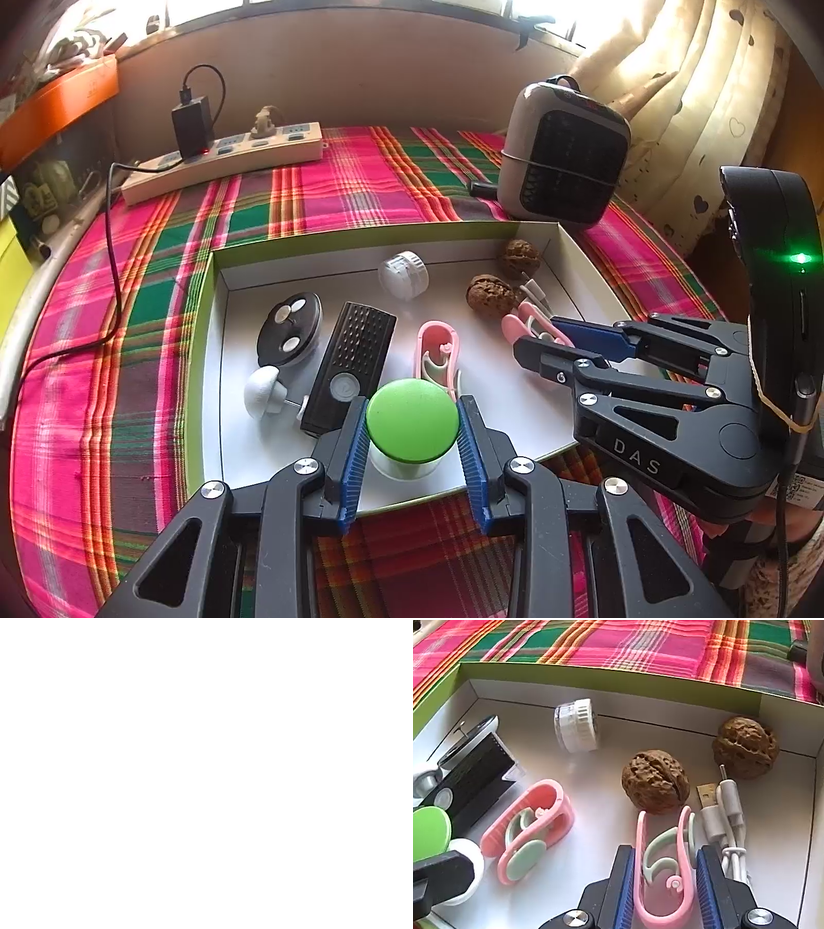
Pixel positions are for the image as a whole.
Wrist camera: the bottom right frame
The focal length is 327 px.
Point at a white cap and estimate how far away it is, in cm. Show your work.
Pixel: (574, 724)
Edge pixels: (571, 702), (580, 752)
Size in pixels = √((580 − 571)² + (752 − 702)²) = 51 px
True size ≈ 2.5 cm
Depth = focal length × true size / size in pixels = 327 × 2.5 / 51 = 16.0 cm
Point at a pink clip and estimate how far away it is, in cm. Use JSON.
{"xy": [666, 874], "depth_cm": 11.4}
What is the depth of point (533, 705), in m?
0.198
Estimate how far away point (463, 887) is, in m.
0.100
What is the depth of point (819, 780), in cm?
14.2
